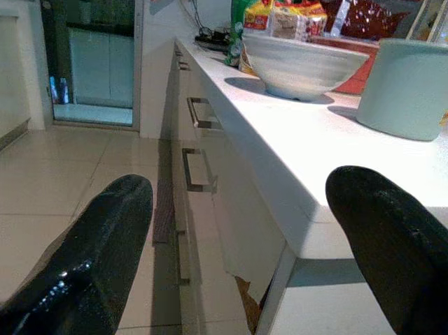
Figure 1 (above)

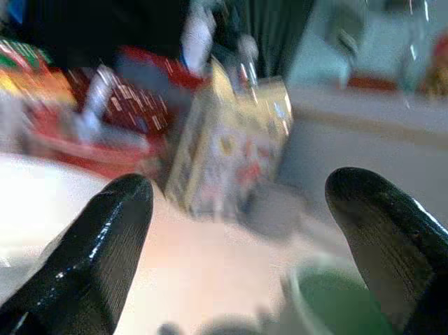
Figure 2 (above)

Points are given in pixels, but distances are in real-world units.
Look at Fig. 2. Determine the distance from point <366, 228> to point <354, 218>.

7 mm

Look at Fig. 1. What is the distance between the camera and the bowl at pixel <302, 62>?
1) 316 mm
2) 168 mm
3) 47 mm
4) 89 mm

1

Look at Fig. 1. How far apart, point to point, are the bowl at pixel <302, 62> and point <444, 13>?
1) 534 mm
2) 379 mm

2

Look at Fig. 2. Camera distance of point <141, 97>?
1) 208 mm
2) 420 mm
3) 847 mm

2

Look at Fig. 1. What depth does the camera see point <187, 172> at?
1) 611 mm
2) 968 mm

1

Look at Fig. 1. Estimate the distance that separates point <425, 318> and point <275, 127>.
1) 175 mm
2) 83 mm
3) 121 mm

1

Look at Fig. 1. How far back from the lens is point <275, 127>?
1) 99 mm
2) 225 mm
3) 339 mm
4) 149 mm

2

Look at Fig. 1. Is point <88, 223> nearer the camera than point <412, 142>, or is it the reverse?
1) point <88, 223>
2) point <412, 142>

1

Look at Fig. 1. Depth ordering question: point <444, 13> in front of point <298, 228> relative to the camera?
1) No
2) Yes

1

